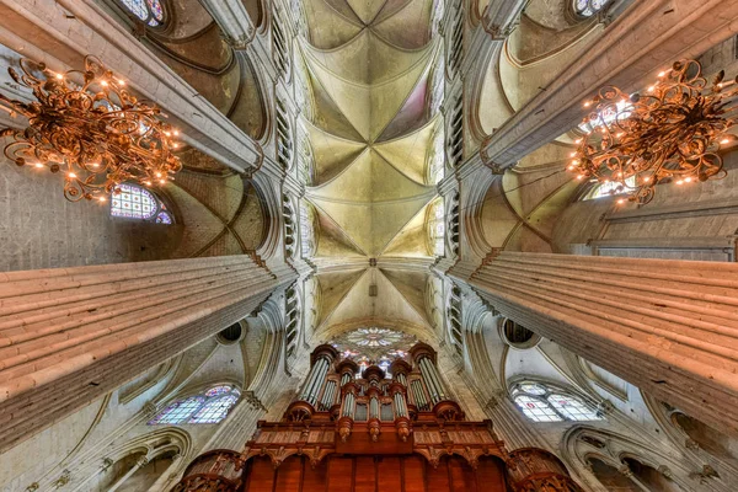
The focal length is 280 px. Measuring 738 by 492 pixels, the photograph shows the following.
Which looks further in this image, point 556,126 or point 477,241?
point 477,241

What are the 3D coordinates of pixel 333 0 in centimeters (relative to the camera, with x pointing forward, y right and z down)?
(1247, -157, -1096)

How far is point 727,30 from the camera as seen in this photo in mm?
3178

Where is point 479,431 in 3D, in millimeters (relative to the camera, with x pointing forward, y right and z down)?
(6059, 2390, 4018)

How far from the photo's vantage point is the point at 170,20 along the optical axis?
8.88 m

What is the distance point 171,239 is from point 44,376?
9.67m

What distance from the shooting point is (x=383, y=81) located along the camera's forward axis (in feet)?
46.5

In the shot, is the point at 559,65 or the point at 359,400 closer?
the point at 359,400

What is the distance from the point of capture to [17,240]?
5816 mm

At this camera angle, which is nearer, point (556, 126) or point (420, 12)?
point (556, 126)

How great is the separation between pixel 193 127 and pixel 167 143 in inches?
51.8

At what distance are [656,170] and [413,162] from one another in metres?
11.8

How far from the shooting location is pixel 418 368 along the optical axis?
941 cm

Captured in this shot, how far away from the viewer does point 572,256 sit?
18.0 ft

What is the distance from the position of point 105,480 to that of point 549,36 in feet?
59.3

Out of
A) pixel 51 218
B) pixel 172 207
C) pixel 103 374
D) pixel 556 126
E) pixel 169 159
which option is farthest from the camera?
pixel 172 207

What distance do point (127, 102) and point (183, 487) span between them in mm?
6072

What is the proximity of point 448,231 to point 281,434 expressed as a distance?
8914mm

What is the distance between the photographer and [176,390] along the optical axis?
1052 centimetres

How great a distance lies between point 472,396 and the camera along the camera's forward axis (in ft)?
31.8

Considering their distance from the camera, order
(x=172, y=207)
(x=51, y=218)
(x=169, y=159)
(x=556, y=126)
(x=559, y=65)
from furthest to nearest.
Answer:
(x=172, y=207) > (x=559, y=65) > (x=51, y=218) > (x=556, y=126) > (x=169, y=159)

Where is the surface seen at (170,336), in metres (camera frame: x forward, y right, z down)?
(4.64, -3.30, 1.50)

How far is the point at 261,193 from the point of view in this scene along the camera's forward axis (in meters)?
10.0
